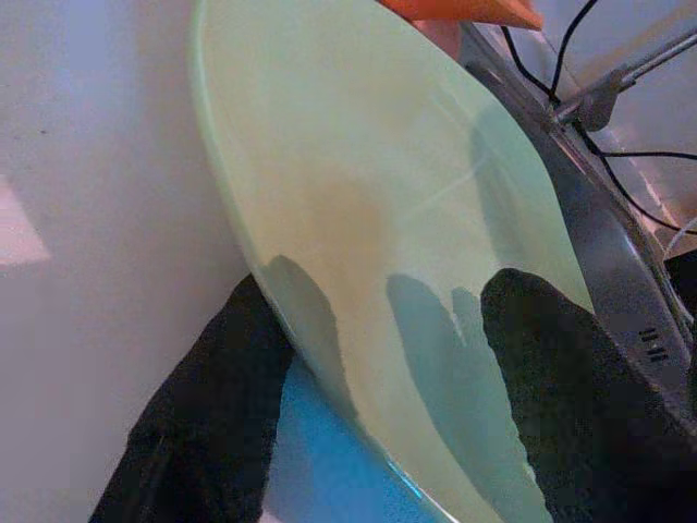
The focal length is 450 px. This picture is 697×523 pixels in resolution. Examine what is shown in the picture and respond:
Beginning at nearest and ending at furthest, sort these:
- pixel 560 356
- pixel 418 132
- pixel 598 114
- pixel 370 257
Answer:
pixel 560 356 → pixel 370 257 → pixel 418 132 → pixel 598 114

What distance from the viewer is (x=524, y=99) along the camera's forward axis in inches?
18.56

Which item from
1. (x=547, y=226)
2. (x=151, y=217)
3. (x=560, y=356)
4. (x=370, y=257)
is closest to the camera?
(x=560, y=356)

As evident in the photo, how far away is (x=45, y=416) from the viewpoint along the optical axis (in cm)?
7.3

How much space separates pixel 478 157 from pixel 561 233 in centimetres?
5.9

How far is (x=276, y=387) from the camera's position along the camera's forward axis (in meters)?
0.076

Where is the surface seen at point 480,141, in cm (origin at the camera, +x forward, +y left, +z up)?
(21.2, -6.4, 6.0)

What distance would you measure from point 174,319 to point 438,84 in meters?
0.159

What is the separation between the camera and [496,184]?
21.2cm

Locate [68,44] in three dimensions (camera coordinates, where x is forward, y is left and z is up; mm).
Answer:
(106, 68, 54)

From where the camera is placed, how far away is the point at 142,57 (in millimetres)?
118

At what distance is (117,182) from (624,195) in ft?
2.500

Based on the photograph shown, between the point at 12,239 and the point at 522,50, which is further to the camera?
the point at 522,50

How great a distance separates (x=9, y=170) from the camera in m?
0.085

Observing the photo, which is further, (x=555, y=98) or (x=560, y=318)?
(x=555, y=98)

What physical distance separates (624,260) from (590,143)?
169 mm

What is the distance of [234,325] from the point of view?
7.6cm

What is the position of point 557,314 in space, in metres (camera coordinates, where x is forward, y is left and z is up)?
(0.077, -0.037, -0.009)

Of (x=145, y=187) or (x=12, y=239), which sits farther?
(x=145, y=187)

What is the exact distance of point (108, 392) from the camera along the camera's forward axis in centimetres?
8.1

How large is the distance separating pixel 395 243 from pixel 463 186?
2.81 inches

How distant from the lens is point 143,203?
0.101 meters

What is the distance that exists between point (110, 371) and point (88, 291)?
0.054 feet
